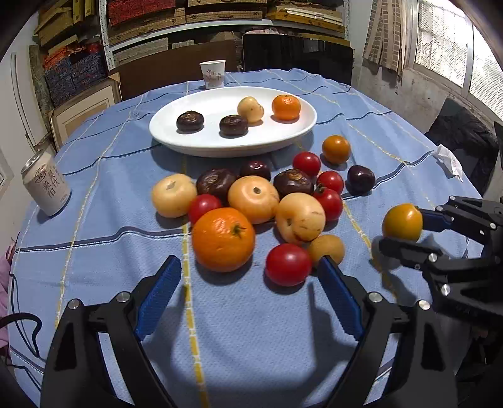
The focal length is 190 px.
[request] Towing the paper cup seen at column 212, row 70 and the smaller dark fruit seen at column 191, row 120 away from the lens together, is the paper cup seen at column 212, row 70 the trailing one?
[reply] No
[request] If the camera faces along -z, as in OpenGL, which would have the larger z coordinate, the smaller dark fruit seen at column 191, row 120 or the paper cup seen at column 212, row 70?
[reply] The smaller dark fruit
